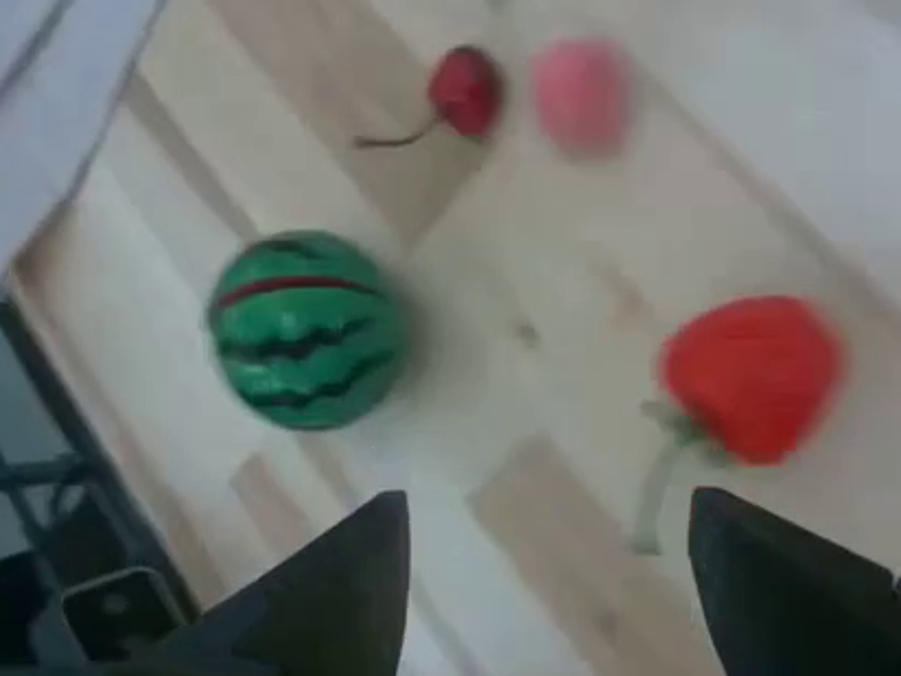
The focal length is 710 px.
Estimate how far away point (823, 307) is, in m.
0.181
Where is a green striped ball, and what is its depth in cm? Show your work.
Pixel: (307, 327)
Edges: (246, 247), (369, 412)
Size in pixels = sqrt((369 - 246)^2 + (412 - 247)^2) = 206 px
True size: about 6.0 cm
Depth = focal length * true size / size in pixels = 710 * 6.0 / 206 = 20.7 cm
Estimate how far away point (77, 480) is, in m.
0.341
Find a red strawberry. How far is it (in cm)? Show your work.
Pixel: (751, 373)
Edges: (665, 345), (750, 462)
Size in pixels = sqrt((750 - 665)^2 + (462 - 345)^2) = 145 px
True size: about 3.4 cm
Depth = focal length * true size / size in pixels = 710 * 3.4 / 145 = 16.6 cm
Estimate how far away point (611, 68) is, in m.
0.193
